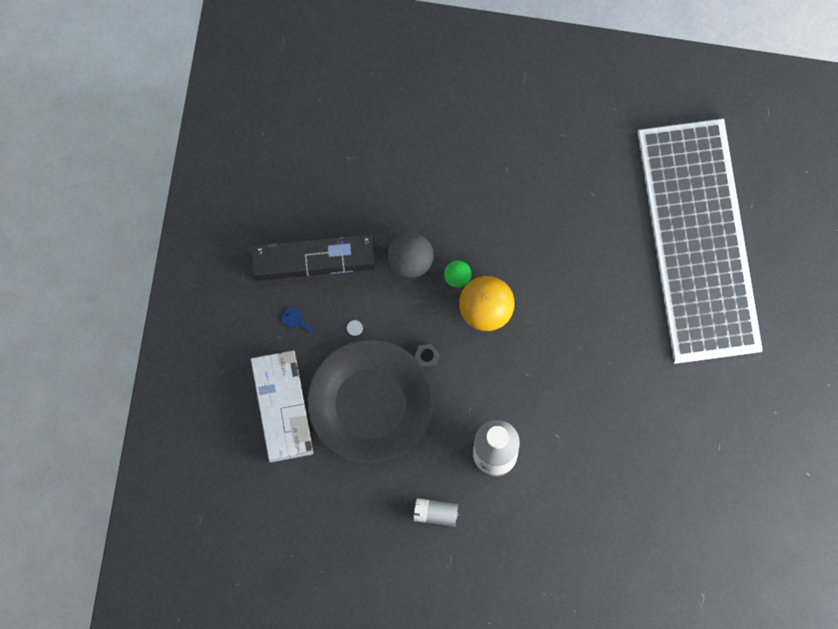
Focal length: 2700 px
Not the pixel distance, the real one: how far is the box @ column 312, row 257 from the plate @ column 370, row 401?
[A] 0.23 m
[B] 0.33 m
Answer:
[A]
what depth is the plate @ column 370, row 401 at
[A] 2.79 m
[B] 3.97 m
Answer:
[B]
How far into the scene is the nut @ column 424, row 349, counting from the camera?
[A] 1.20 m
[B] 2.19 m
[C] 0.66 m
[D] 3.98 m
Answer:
[D]
